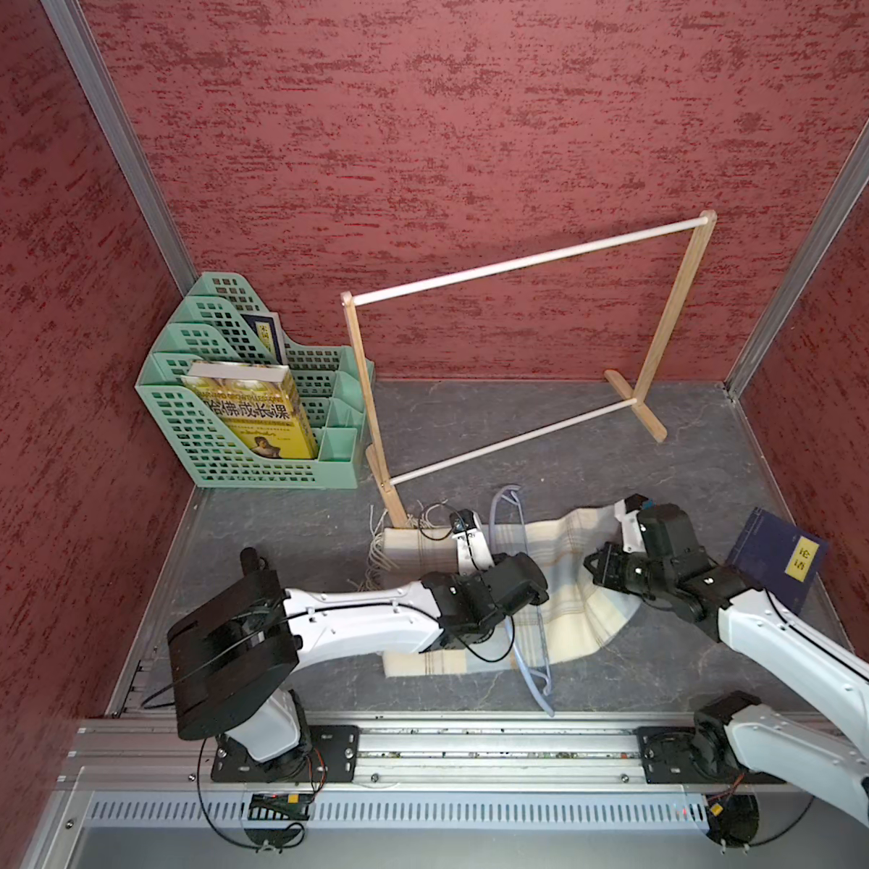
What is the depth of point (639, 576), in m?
0.727
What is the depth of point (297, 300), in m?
1.099
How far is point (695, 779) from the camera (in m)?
0.734
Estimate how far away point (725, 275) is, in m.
1.049
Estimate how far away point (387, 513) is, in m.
0.998
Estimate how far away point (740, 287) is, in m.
1.072
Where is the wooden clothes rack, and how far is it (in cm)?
(637, 394), 116.2 cm
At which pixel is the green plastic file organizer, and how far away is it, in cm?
(242, 405), 90.1 cm
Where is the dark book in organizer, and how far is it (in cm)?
(268, 324), 110.3 cm
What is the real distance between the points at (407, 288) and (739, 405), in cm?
93.7
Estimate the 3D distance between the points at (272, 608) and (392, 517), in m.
0.517
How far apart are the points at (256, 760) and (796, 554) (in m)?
0.928
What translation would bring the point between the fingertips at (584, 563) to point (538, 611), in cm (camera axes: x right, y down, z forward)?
-7.4, 8.4, 1.3
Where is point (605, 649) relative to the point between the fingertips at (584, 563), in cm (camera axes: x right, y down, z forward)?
2.7, 13.0, -2.9
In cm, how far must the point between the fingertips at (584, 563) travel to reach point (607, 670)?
16.9
